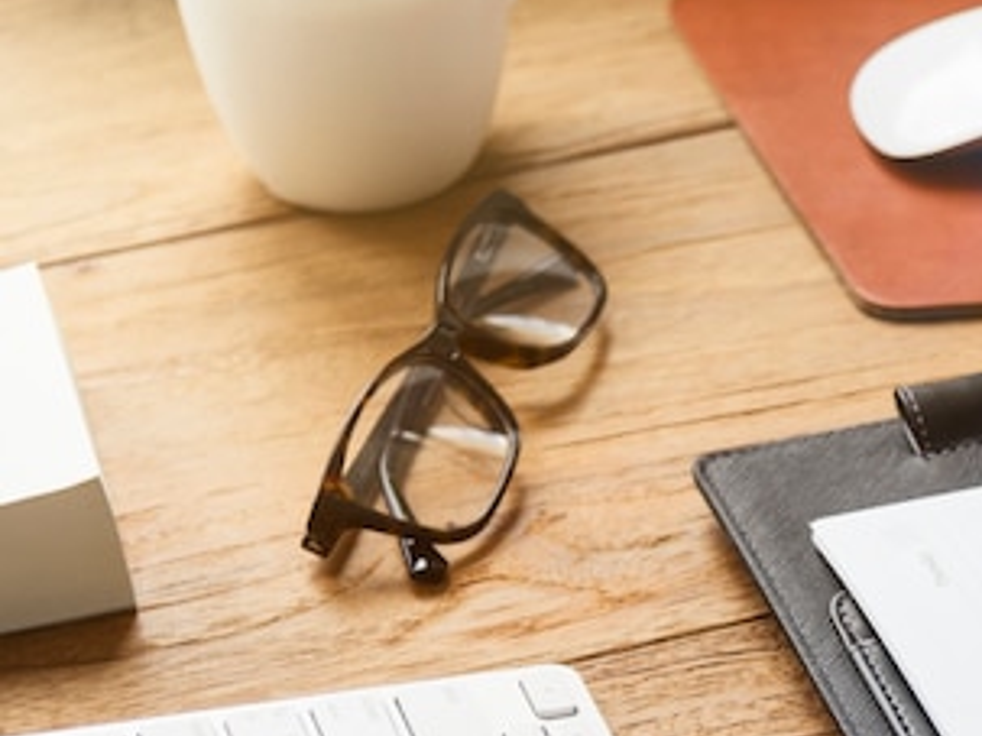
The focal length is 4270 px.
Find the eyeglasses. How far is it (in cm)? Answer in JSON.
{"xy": [445, 400], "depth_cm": 102.9}
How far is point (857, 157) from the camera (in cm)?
112.7
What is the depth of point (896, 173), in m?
1.121
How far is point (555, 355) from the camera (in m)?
1.053
